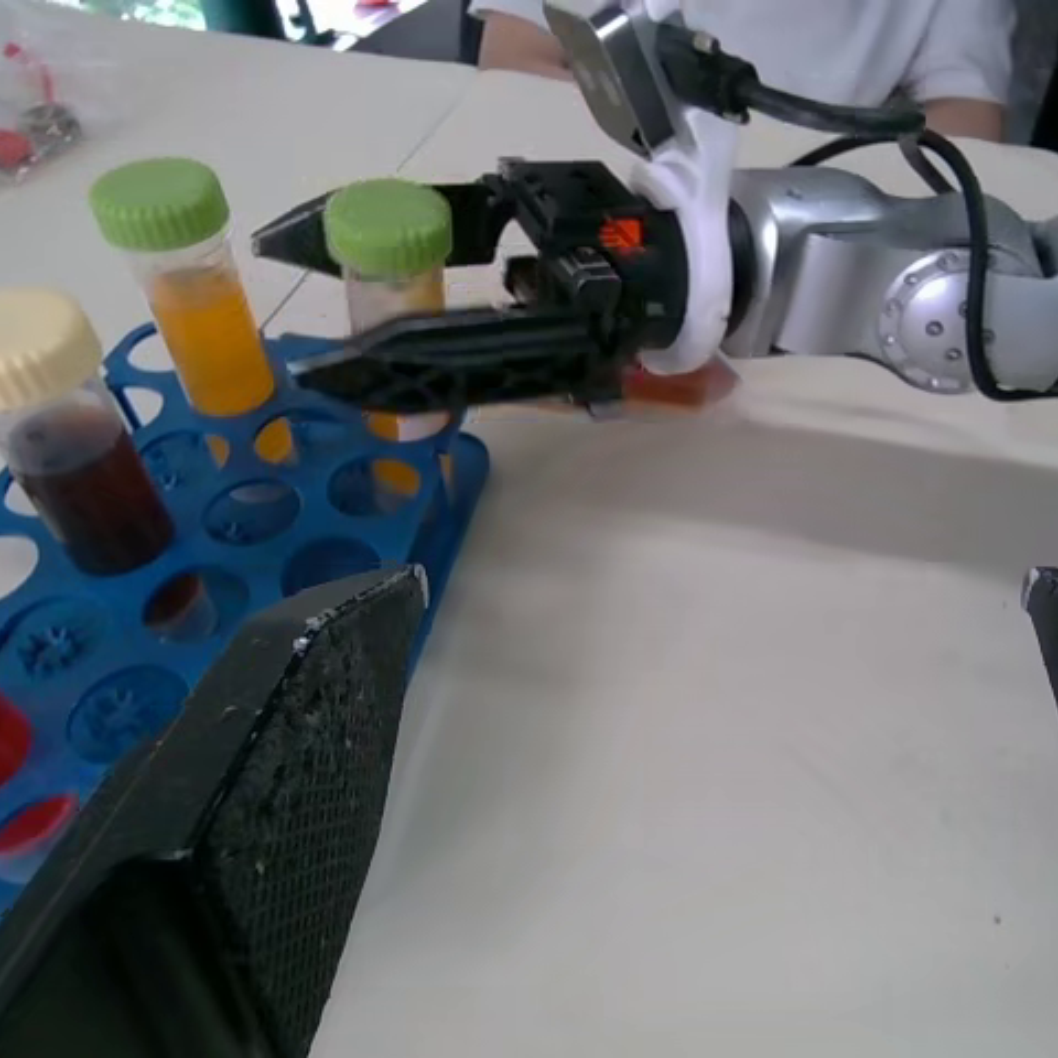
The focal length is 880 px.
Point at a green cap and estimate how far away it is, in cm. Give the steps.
Position in the image: (162, 203)
Edges: (97, 220), (221, 189)
Apparent size = sqrt((221 - 97)^2 + (220 - 189)^2) = 128 px
Real size: about 3.4 cm
Distance = focal length * real size / apparent size = 880 * 3.4 / 128 = 23.4 cm
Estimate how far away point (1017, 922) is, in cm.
23.9
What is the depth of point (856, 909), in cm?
24.0
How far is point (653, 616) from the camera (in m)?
0.302
